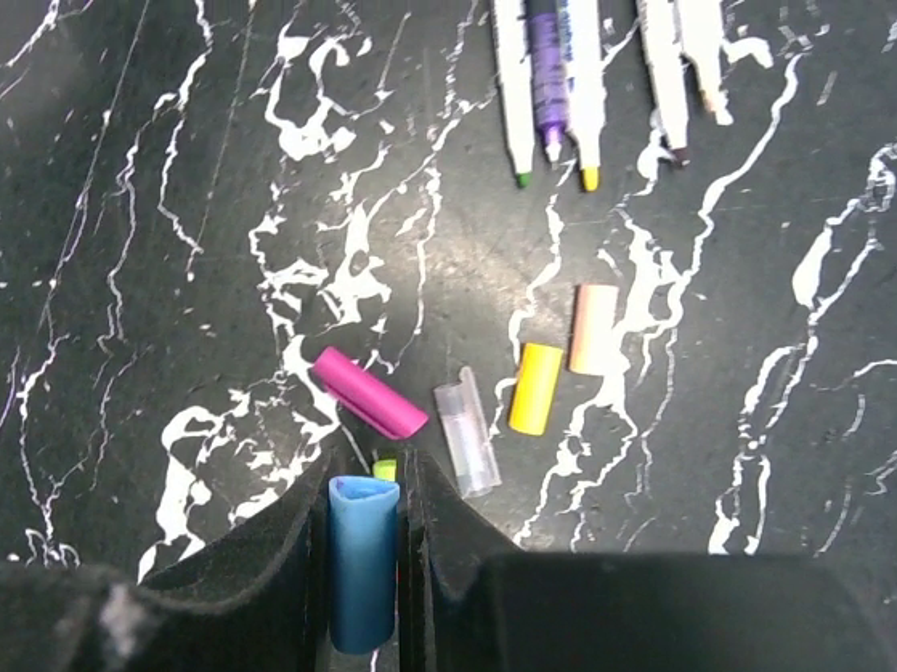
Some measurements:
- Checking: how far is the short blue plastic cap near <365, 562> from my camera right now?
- Roughly 112 mm
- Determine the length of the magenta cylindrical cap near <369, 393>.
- Roughly 41 mm
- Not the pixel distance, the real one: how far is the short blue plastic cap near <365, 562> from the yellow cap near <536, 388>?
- Roughly 120 mm
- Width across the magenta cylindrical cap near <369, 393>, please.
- Roughly 16 mm
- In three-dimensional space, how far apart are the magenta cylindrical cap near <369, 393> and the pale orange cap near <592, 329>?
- Roughly 79 mm
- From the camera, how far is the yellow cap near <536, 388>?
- Roughly 216 mm
